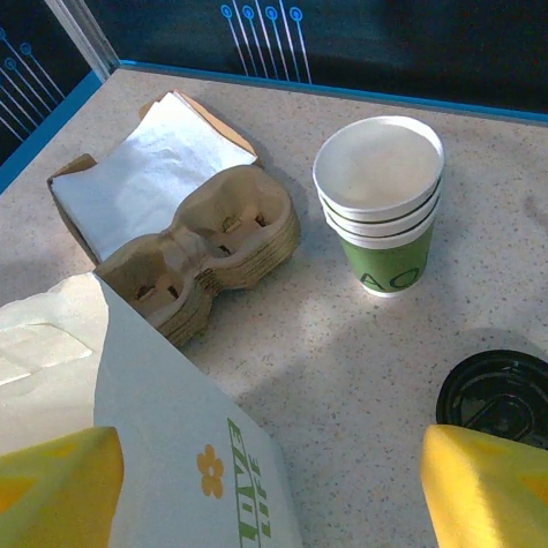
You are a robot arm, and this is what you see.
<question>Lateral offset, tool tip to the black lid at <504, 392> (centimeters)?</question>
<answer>About 16.9 centimeters right, I think.</answer>
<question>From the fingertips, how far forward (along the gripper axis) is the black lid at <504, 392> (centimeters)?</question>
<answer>About 18.3 centimeters along the axis.</answer>
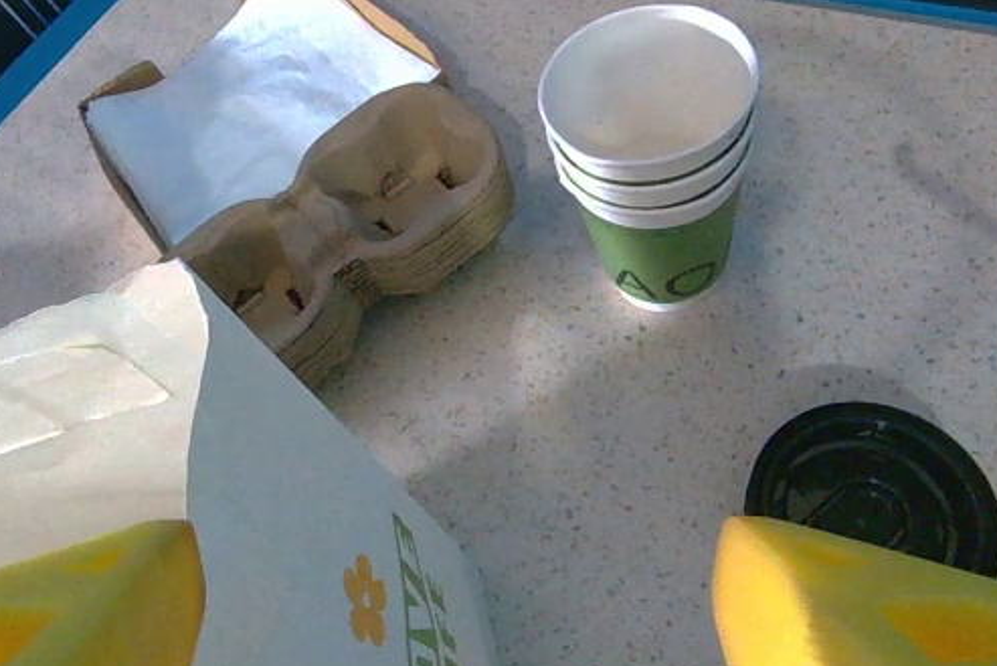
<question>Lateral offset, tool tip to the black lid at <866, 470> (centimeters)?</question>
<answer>About 17.3 centimeters right, I think.</answer>
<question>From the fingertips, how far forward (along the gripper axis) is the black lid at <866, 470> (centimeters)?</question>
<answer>About 18.8 centimeters along the axis.</answer>
